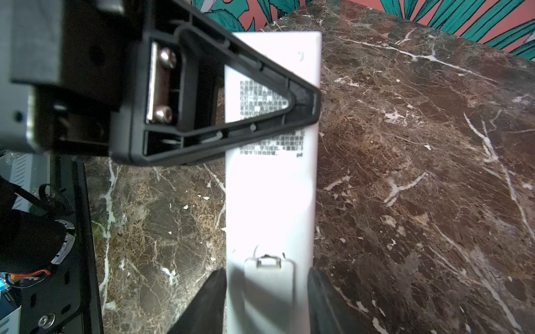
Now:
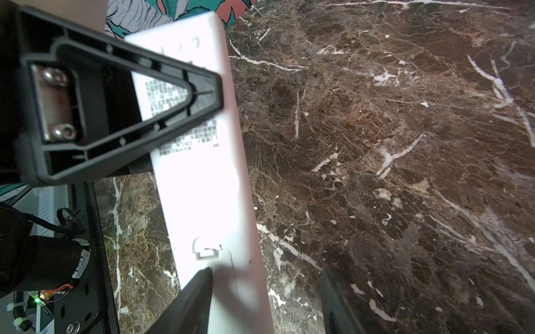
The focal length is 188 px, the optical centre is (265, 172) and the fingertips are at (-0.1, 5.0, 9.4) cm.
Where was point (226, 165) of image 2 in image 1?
[302, 177]
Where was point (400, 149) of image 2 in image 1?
[405, 183]
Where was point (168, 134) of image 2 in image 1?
[262, 136]
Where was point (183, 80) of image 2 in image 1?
[287, 88]
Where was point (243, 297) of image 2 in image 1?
[298, 311]
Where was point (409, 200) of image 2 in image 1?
[411, 230]
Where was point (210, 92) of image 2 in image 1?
[309, 105]
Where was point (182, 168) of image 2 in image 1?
[259, 171]
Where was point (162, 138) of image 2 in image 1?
[254, 139]
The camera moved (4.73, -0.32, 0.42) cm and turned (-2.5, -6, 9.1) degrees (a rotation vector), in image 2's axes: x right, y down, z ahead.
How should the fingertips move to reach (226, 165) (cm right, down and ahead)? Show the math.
Same point in image 1: (302, 177)
Lens distortion: small
With the camera's turn undone = (302, 177) rotated by (2.5, 6, -9.1) degrees = (323, 161)
Shift in x = 323 - 226 = 97 px
Pixels from centre = 323 - 265 = 58 px
Depth = (focal length · move right - pixels from centre · move ahead) / shift = (188 · 4.73 - 58 · 0.42) / 97 = (889.24 - 24.36) / 97 = 864.88 / 97 = 8.9 cm
Right of the camera = (x - centre x) · depth / focal length = (226 - 265) · 8.9 / 188 = -1.8 cm
Down from the camera = (y - centre y) · depth / focal length = (165 - 172) · 8.9 / 188 = -0.3 cm
Offset = (right, down, depth) - fingertips = (-1.8, -0.3, 8.9) - (-0.1, 5.0, 9.4) = (-1.7, -5.3, -0.5) cm
Is that point where the fingertips would close? no
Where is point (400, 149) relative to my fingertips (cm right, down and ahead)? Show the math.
Same point in image 1: (405, 183)
Lens distortion: small
With the camera's turn undone = (405, 183) rotated by (2.5, 6, -9.1) degrees = (438, 149)
Shift in x = 438 - 400 = 38 px
Pixels from centre = 438 - 265 = 173 px
Depth = (focal length · move right - pixels from centre · move ahead) / shift = (188 · 4.73 - 173 · 0.42) / 38 = (889.24 - 72.66) / 38 = 816.58 / 38 = 21.5 cm
Right of the camera = (x - centre x) · depth / focal length = (400 - 265) · 21.5 / 188 = 15.4 cm
Down from the camera = (y - centre y) · depth / focal length = (149 - 172) · 21.5 / 188 = -2.6 cm
Offset = (right, down, depth) - fingertips = (15.4, -2.6, 21.5) - (-0.1, 5.0, 9.4) = (15.5, -7.6, 12.1) cm
Is that point where the fingertips would close? no
